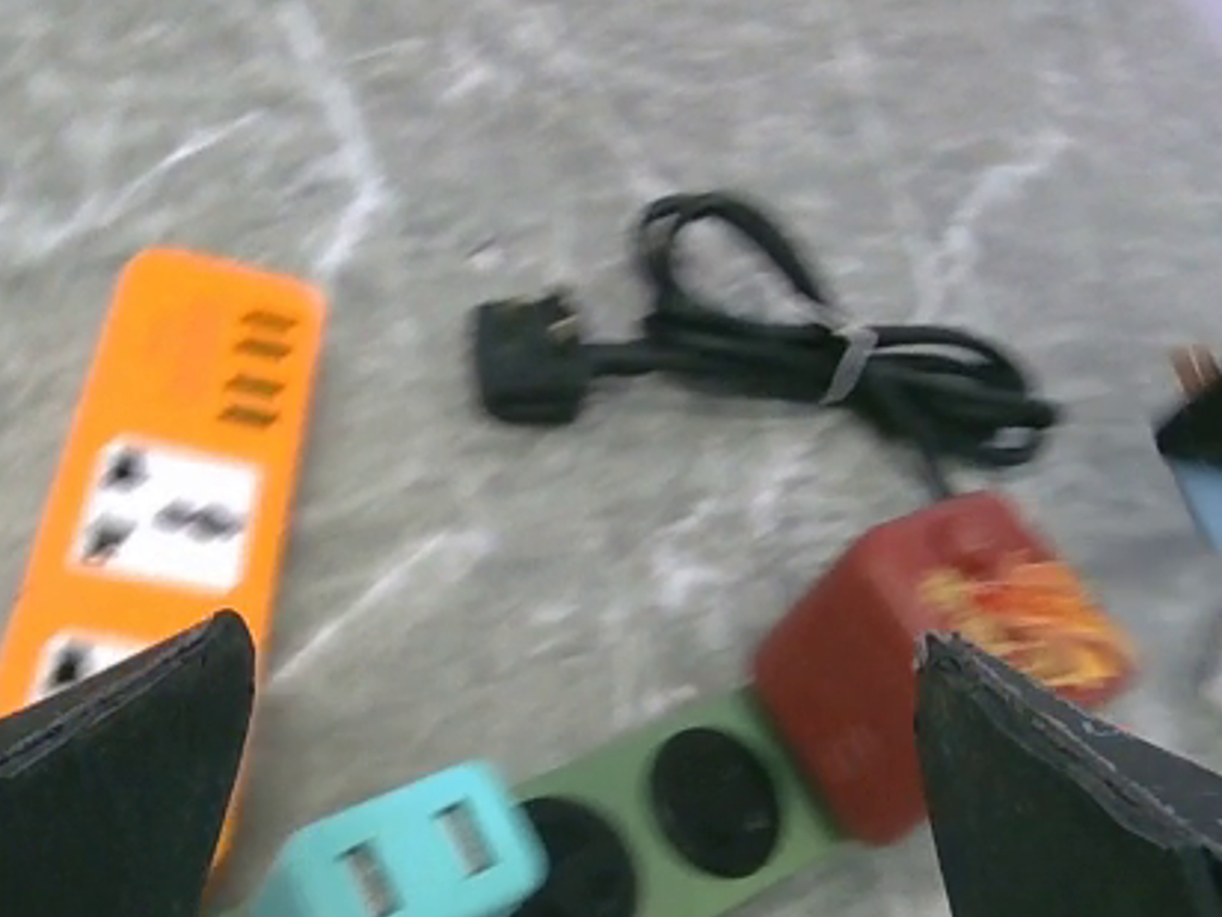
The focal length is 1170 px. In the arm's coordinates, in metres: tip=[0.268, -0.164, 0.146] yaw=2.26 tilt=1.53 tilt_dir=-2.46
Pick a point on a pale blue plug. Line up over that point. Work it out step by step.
Pale blue plug: pixel (395, 882)
Spot straight below the gripper: (442, 825)
Offset right in the picture ≈ -0.007 m
Offset up in the picture ≈ -0.010 m
Picture right, in the arm's axes = (cos(yaw), sin(yaw)) = (cos(2.26), sin(2.26)) = (-0.636, 0.772)
Picture up, in the arm's axes = (-sin(yaw), cos(yaw)) = (-0.772, -0.636)
Move = offset right × picture right + offset up × picture up = -0.007 × (-0.636, 0.772) + (-0.010) × (-0.772, -0.636) = (0.012, 0.001) m
Goal = tip + move = (0.268, -0.164) + (0.012, 0.001) = (0.280, -0.163) m
Length of the move = √(0.012² + 0.001²) = 0.012 m
Already lined up (within 0.02 m)? 0.012 < 0.02, so yes
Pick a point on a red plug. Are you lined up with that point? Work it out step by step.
Red plug: pixel (962, 568)
Spot straight below the gripper: (442, 825)
Offset right in the picture ≈ 0.103 m
Offset up in the picture ≈ 0.070 m
Picture right, in the arm's axes = (cos(yaw), sin(yaw)) = (cos(2.26), sin(2.26)) = (-0.636, 0.772)
Picture up, in the arm's axes = (-sin(yaw), cos(yaw)) = (-0.772, -0.636)
Move = offset right × picture right + offset up × picture up = 0.103 × (-0.636, 0.772) + 0.070 × (-0.772, -0.636) = (-0.120, 0.035) m
Goal = tip + move = (0.268, -0.164) + (-0.120, 0.035) = (0.148, -0.129) m
Length of the move = √((-0.120)² + 0.035²) = 0.125 m
Lined up (within 0.02 m)? 0.125 ≥ 0.02, so no
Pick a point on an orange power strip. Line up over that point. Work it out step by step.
Orange power strip: pixel (170, 497)
Spot straight below the gripper: (442, 825)
Offset right in the picture ≈ -0.060 m
Offset up in the picture ≈ 0.083 m
Picture right, in the arm's axes = (cos(yaw), sin(yaw)) = (cos(2.26), sin(2.26)) = (-0.636, 0.772)
Picture up, in the arm's axes = (-sin(yaw), cos(yaw)) = (-0.772, -0.636)
Move = offset right × picture right + offset up × picture up = -0.060 × (-0.636, 0.772) + 0.083 × (-0.772, -0.636) = (-0.026, -0.099) m
Goal = tip + move = (0.268, -0.164) + (-0.026, -0.099) = (0.242, -0.263) m
Length of the move = √((-0.026)² + (-0.099)²) = 0.102 m
Already lined up (within 0.02 m)? 0.102 ≥ 0.02, so no
